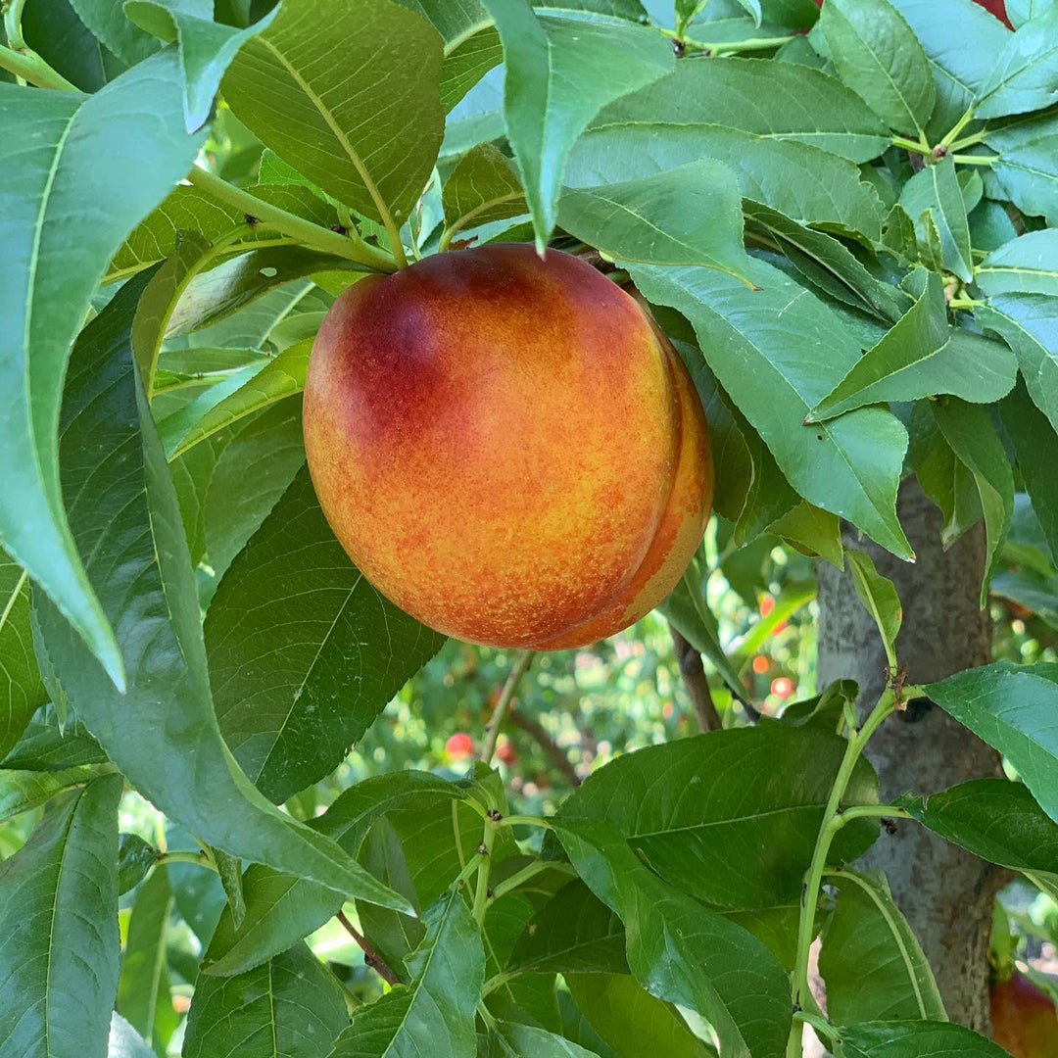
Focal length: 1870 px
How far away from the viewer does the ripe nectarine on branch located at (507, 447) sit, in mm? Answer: 339 mm.
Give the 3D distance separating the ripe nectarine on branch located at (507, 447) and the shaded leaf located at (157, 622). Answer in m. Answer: I'd say 0.072 m.
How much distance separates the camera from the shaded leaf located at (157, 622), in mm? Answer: The depth is 307 mm.
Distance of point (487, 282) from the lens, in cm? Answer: Maybe 35.0 cm.
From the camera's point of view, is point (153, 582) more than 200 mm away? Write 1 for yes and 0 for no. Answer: 1
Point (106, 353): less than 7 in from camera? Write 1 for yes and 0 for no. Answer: 0
